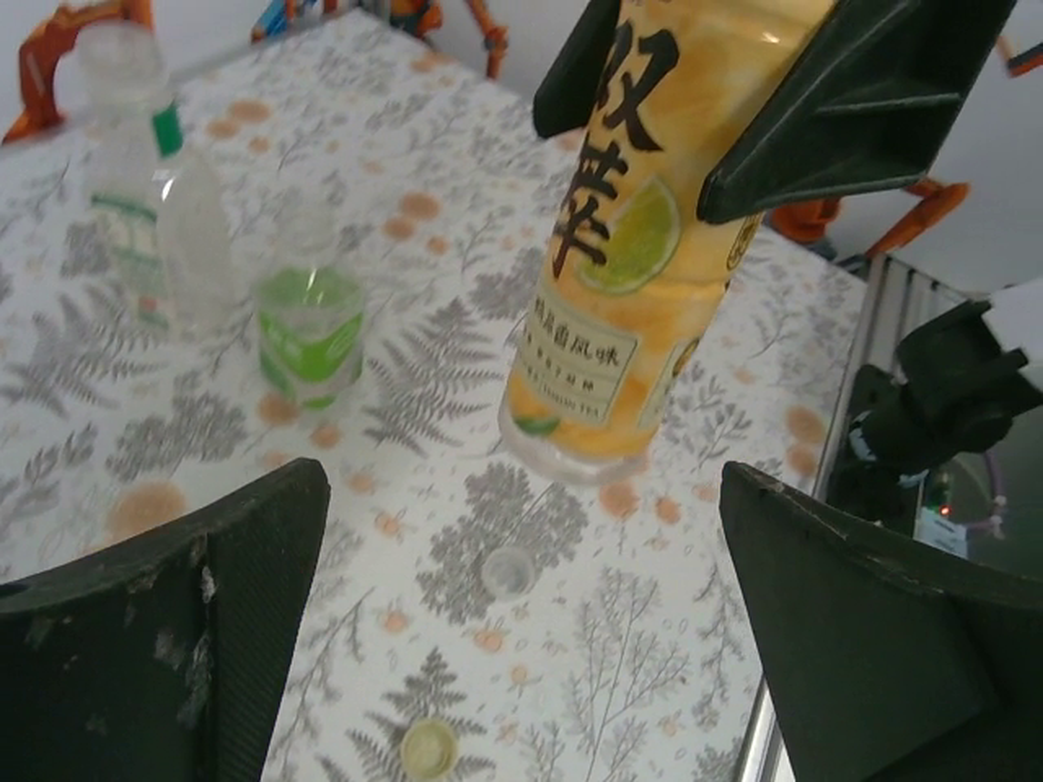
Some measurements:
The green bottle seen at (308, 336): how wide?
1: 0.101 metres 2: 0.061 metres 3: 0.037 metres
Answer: 2
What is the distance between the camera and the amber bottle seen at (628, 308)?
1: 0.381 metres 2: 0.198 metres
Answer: 2
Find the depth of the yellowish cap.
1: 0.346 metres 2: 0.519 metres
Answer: 1
